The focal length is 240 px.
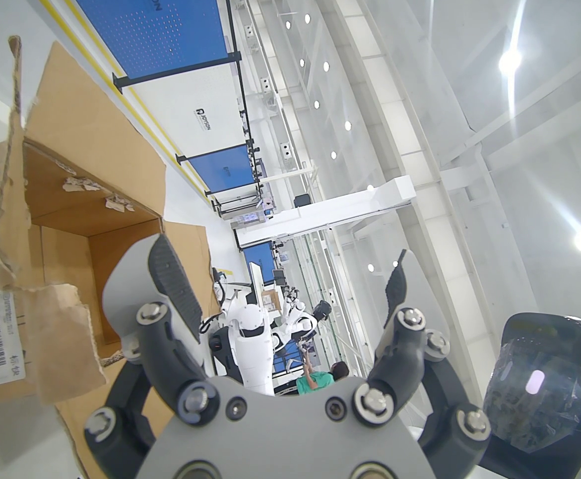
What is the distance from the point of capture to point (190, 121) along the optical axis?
2730mm

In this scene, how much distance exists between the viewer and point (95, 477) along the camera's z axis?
16.5cm

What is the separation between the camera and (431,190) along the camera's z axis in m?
4.845

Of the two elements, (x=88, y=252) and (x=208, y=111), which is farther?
(x=208, y=111)

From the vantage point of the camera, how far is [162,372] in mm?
68

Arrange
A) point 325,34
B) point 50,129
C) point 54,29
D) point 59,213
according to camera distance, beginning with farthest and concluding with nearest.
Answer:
point 325,34, point 54,29, point 59,213, point 50,129

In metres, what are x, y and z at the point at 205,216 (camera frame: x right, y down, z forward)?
(-1.520, -0.405, 4.199)

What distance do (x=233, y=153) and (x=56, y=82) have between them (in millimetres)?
3559

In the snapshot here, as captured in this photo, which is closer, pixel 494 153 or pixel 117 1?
pixel 117 1

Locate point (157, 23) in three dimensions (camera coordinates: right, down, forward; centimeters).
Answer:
(-101.4, -164.7, 168.3)

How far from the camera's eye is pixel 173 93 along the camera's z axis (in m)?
2.319

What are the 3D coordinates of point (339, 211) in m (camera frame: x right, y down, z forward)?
(1.206, -0.680, 5.894)

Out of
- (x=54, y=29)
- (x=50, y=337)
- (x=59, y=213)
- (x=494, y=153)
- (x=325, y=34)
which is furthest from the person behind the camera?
(x=325, y=34)

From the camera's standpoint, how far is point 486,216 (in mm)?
4370

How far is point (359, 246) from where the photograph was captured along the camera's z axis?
24.224 ft

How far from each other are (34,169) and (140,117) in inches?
108.43

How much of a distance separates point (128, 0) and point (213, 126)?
146.9 cm

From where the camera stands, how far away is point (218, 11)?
68.28 inches

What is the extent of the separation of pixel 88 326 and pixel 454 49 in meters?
5.858

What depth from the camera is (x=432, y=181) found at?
15.991ft

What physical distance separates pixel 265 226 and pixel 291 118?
4.017 m

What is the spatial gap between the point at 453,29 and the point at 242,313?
572.5 cm

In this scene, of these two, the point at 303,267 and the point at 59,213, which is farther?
the point at 303,267
